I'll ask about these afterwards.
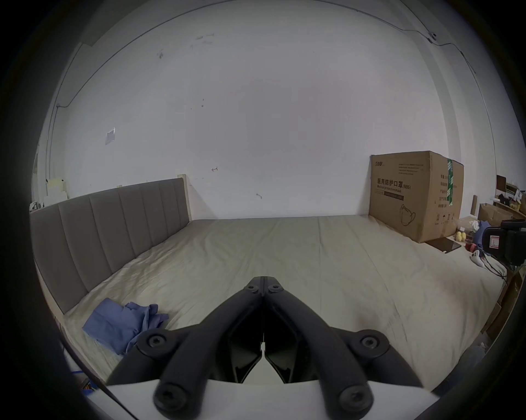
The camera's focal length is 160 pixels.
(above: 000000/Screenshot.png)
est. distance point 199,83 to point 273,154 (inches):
35.8
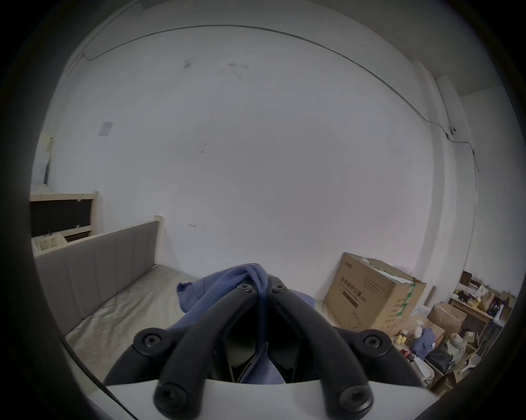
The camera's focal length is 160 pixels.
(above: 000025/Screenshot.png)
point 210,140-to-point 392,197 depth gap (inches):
6.4
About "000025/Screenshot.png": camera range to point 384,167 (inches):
45.6
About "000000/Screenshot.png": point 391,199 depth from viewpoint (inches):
32.2
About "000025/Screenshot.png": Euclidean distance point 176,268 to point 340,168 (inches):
61.1
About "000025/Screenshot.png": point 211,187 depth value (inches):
41.8
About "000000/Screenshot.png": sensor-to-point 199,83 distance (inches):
37.1
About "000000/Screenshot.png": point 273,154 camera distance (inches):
42.5
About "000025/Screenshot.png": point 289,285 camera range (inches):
46.1
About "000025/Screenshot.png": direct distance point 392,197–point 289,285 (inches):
51.3
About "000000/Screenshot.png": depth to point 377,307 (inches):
11.4
